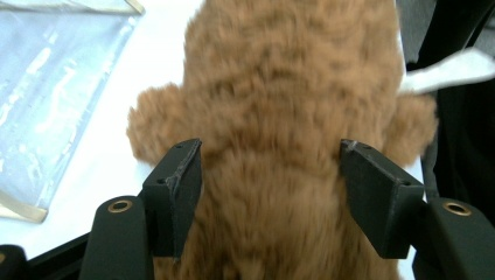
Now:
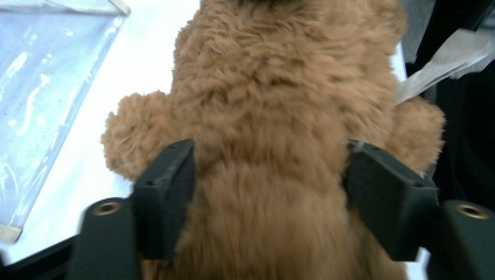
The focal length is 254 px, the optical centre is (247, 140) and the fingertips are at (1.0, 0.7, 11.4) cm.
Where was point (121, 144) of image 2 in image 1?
[143, 135]
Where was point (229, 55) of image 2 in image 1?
[233, 45]
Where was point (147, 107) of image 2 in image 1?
[161, 99]
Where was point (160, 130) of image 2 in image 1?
[174, 119]
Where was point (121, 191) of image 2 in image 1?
[141, 178]
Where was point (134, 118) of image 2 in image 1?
[150, 109]
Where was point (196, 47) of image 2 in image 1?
[203, 38]
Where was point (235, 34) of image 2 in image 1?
[238, 24]
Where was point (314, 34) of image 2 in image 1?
[314, 19]
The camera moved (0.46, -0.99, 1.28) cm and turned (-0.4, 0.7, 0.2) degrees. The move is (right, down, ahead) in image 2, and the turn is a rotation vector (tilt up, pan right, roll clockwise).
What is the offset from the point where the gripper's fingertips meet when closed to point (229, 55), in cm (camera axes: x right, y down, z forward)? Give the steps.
Match in image 1: (233, 45)
Lens distortion: small
With the camera's turn undone = (233, 45) rotated by (0.4, -0.7, -0.2) degrees = (230, 43)
Disparity in y = 43 - 55 = -12 px
Pixels from centre = 43 - 140 = -97 px
Depth = (focal length × move down - pixels from centre × move ahead) / disparity = (254 × (-0.99) - (-97) × 1.28) / (-12) = (-251.46 - (-124.16)) / (-12) = -127.3 / (-12) = 10.6 cm
Right of the camera = (x - centre x) × depth / focal length = (229 - 247) × 10.6 / 254 = -0.8 cm
Down from the camera = (y - centre y) × depth / focal length = (55 - 140) × 10.6 / 254 = -3.5 cm
From the fingertips = (right, down, depth) - fingertips = (-0.8, -3.5, 10.6) - (1.0, 0.7, 11.4) = (-1.8, -4.2, -0.8) cm
Would closing now pinch that exact spot? no
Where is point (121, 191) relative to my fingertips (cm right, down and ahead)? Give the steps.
Match in image 1: (141, 178)
Lens distortion: small, but the shift is too small to rely on once the turn is undone
Depth ≈ 20.2 cm
Right of the camera = (x - centre x) × depth / focal length = (121 - 247) × 20.2 / 254 = -10.0 cm
Down from the camera = (y - centre y) × depth / focal length = (191 - 140) × 20.2 / 254 = 4.1 cm
From the fingertips = (right, down, depth) - fingertips = (-10.0, 4.1, 20.2) - (1.0, 0.7, 11.4) = (-11.0, 3.4, 8.8) cm
Would closing now pinch that exact spot? no
